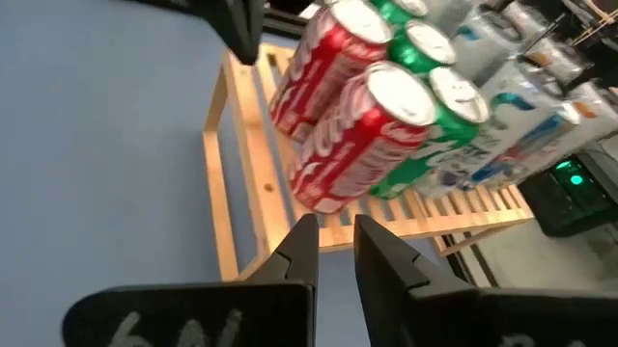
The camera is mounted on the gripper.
[request] Suppose the lens faces north horizontally: is the green can near <462, 109> more to the east or west of the image centre?
[reply] East.
[request] For someone facing the lens head-on, which arm, left or right, could reach the green can near <462, 109> without crossing their body?
[reply] Left.
